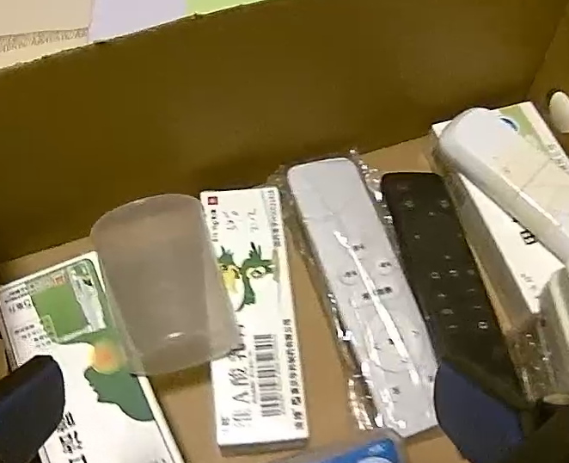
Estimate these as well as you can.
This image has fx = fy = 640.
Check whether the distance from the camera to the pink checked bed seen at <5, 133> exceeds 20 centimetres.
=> Not in view.
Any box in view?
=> Yes.
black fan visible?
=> No.
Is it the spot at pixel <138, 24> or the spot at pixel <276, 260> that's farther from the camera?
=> spot at pixel <138, 24>
